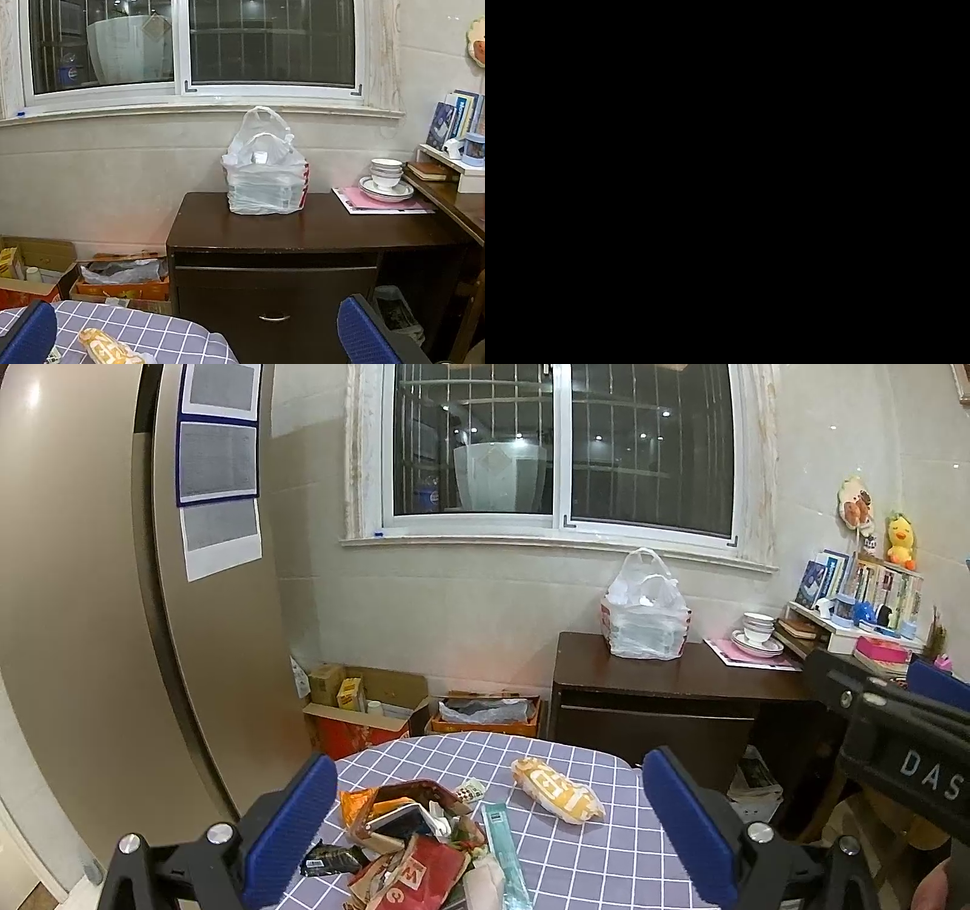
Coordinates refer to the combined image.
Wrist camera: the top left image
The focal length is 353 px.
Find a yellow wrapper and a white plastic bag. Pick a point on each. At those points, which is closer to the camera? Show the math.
Yellow wrapper: pixel (119, 360), depth: about 40.9 cm
White plastic bag: pixel (267, 169), depth: about 99.4 cm
Compare the depths: 40.9 < 99.4
Closer to the camera: yellow wrapper
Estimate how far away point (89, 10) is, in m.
1.232
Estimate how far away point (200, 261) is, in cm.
91.2
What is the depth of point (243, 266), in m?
0.892
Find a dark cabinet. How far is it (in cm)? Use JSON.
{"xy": [282, 277], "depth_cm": 87.9}
